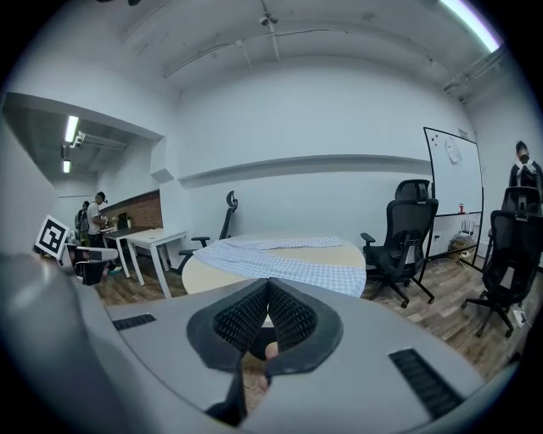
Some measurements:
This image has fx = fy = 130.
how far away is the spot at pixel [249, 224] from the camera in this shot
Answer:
1.593 m.
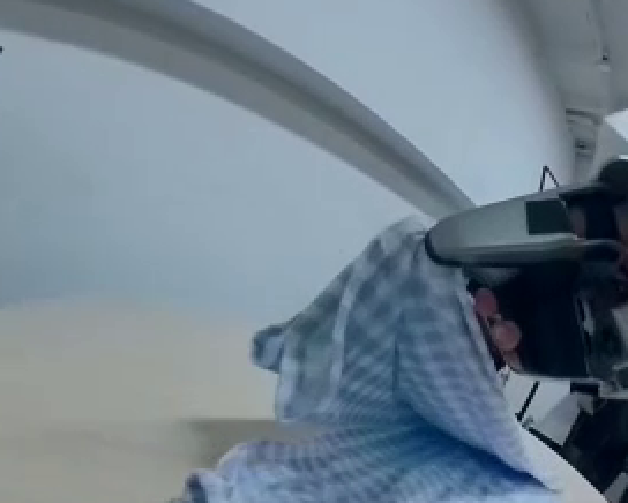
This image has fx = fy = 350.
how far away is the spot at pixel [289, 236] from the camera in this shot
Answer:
1.360 m.
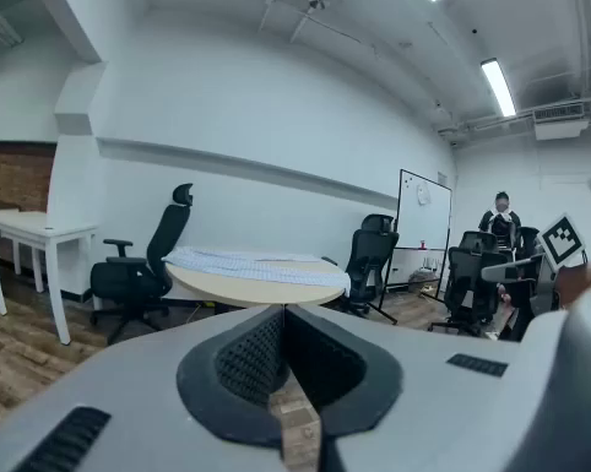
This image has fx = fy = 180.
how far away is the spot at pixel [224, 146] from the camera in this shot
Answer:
1.433 m.
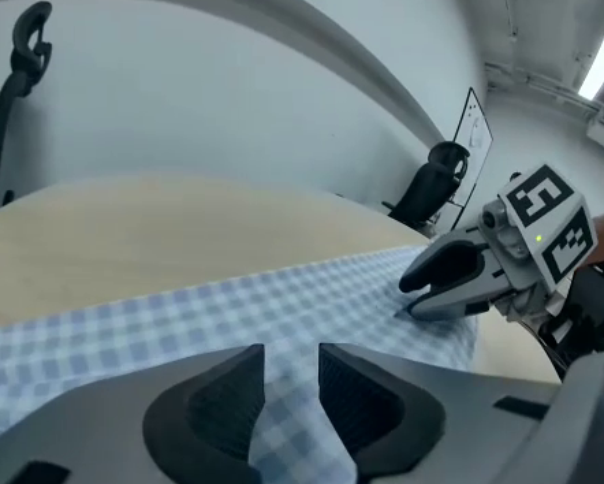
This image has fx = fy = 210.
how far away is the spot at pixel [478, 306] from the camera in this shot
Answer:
0.155 m.
